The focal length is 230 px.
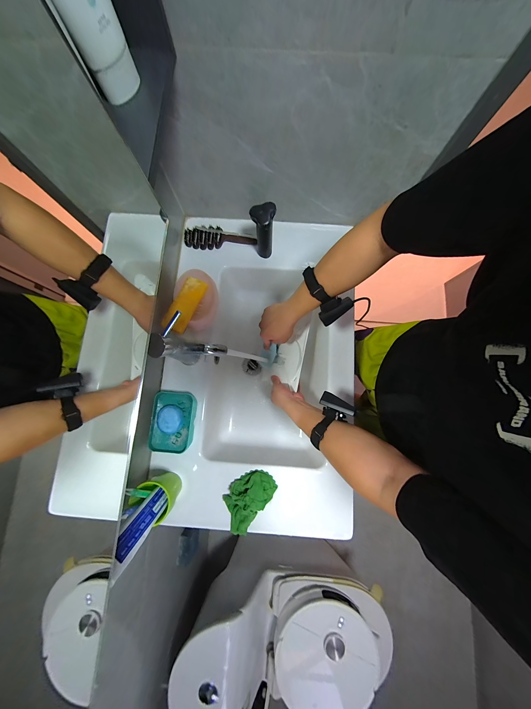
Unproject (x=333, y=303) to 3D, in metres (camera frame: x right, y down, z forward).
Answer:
(0.134, -0.101, 0.454)

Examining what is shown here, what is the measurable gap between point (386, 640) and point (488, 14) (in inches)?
57.84

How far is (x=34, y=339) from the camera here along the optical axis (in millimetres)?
503

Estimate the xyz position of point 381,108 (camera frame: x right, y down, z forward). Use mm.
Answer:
(193, -411, 384)

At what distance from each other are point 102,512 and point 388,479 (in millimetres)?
619

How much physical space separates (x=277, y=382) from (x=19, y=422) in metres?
0.508

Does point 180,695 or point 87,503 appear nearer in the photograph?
point 87,503

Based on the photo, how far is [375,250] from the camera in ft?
1.170

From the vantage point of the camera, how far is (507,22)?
0.961ft

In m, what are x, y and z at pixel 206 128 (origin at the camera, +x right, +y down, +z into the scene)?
(-0.112, -0.424, 0.433)

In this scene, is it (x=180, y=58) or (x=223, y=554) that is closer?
(x=180, y=58)

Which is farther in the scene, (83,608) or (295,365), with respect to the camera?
(83,608)

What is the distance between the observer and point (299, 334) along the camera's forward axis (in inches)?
24.40

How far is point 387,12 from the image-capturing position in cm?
29.2

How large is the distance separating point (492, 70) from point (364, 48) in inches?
7.53

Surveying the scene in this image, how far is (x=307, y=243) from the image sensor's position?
2.092ft

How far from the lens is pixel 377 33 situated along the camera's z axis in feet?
1.014

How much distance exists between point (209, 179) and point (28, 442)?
0.647 metres

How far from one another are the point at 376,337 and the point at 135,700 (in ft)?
4.002

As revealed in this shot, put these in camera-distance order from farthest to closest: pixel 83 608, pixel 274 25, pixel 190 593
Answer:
pixel 190 593 > pixel 83 608 > pixel 274 25

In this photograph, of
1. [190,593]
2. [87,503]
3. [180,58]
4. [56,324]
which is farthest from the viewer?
[190,593]

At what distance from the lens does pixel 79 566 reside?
84.0 centimetres

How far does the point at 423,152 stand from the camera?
17.41 inches
